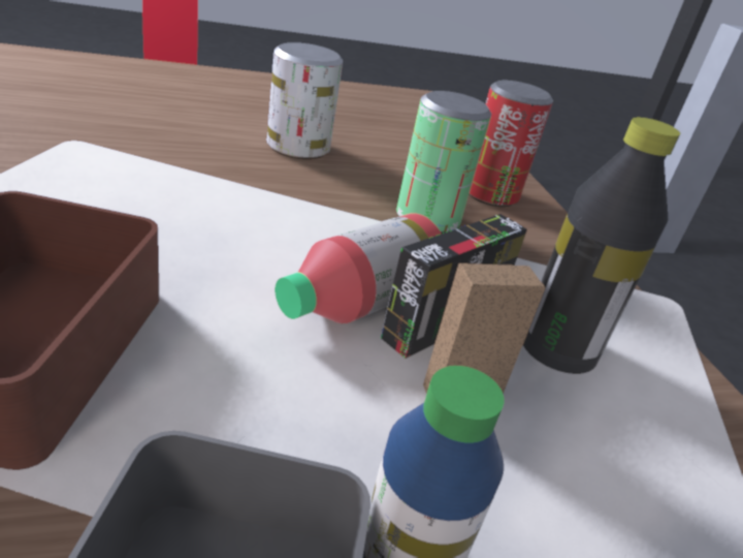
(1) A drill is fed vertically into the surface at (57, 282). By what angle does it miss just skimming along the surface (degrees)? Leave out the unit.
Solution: 90
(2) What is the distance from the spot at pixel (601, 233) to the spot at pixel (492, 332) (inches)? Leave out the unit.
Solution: 4.0
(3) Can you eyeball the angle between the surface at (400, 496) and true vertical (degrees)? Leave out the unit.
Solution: 1
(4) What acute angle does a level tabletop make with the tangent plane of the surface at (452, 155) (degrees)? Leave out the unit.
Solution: 90
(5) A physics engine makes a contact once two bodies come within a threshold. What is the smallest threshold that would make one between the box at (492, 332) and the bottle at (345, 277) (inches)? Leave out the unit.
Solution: 2.4
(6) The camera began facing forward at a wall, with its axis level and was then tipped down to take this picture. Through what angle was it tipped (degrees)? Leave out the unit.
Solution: 33
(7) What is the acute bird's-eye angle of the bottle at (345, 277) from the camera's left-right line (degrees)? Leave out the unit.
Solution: 43
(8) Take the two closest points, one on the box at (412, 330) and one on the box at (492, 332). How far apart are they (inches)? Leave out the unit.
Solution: 1.1
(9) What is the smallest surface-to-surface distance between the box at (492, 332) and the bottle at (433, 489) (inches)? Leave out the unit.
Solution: 3.3
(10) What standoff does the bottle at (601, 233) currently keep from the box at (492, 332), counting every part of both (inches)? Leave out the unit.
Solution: 2.2
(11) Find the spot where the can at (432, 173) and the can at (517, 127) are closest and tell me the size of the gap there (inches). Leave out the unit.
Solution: 2.0
